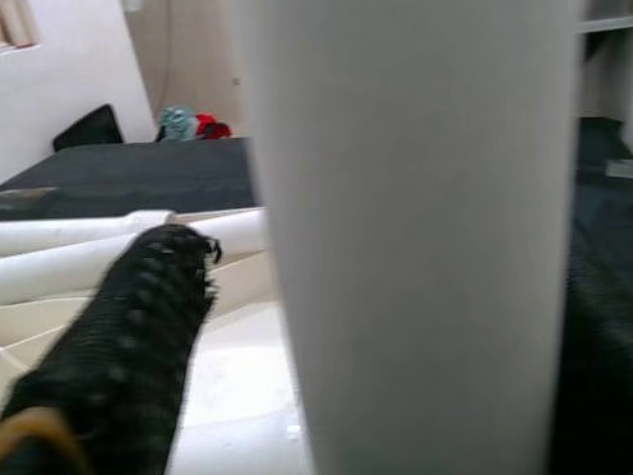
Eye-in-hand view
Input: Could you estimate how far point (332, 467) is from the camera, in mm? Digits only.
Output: 66
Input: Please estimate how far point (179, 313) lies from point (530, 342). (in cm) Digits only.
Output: 4.6
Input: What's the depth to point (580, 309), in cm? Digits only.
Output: 6.2
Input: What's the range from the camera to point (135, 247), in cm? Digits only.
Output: 8.3
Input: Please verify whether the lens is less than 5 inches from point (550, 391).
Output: yes
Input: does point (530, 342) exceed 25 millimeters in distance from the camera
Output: yes
